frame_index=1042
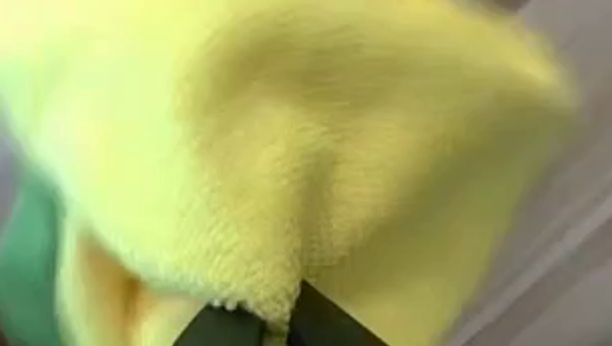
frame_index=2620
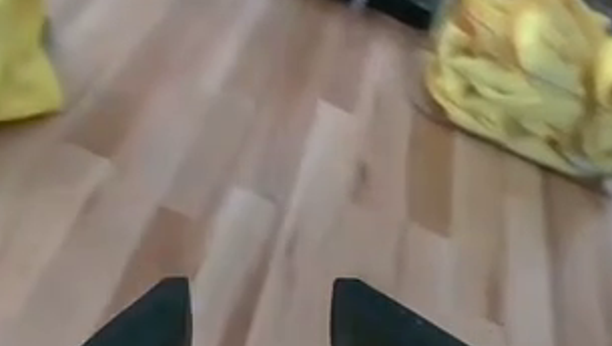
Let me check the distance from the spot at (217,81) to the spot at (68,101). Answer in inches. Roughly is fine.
5
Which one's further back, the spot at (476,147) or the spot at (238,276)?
spot at (476,147)
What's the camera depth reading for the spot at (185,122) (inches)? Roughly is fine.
20
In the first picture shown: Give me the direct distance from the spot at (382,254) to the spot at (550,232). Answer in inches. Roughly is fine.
7
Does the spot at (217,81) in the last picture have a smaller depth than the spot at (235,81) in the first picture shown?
No.
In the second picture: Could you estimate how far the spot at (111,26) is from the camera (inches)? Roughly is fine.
22
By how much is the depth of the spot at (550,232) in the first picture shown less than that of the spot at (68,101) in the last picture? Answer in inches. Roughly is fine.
8
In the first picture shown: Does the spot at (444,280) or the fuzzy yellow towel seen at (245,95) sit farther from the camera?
spot at (444,280)
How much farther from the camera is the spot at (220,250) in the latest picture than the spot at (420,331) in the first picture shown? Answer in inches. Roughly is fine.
12
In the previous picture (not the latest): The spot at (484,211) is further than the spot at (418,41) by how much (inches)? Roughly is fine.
1
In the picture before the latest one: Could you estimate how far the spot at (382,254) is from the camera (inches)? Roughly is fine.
5
